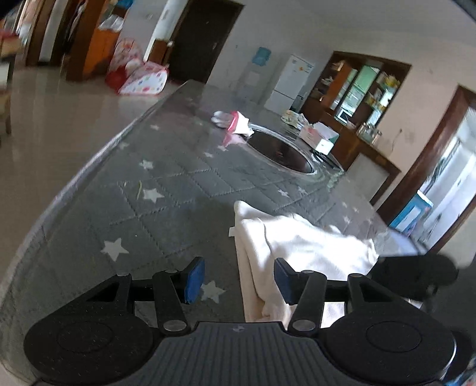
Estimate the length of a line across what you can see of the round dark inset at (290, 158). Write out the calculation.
Physical size ~ 19.2 cm
Endpoints: (252, 135), (312, 172)
Size in the image = sqrt((312 - 252)**2 + (172 - 135)**2) = 70 px
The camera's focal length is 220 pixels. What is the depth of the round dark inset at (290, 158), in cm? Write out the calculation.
Depth = focal length * physical size / size in the image = 220 * 19.2 / 70 = 60.3 cm
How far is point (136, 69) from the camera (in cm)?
234.0
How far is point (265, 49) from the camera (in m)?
3.442
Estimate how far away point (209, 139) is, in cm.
43.6
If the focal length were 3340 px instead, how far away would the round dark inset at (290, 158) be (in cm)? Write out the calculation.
Depth = focal length * physical size / size in the image = 3340 * 19.2 / 70 = 916.1 cm
